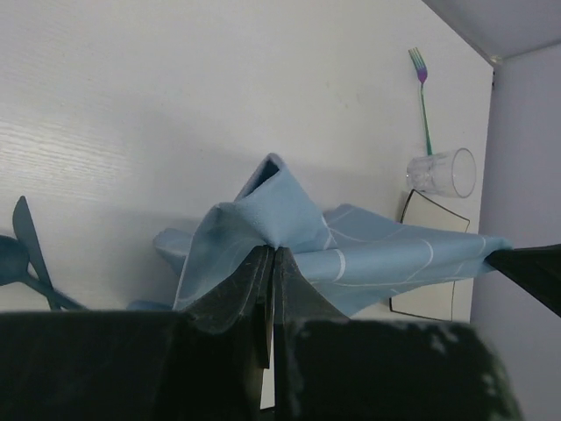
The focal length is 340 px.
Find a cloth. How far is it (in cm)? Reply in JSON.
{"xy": [361, 258], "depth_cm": 18.5}
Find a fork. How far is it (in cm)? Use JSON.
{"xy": [419, 65], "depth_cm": 62.5}
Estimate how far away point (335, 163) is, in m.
0.51
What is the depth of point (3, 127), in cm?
28.0
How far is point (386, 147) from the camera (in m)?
0.58
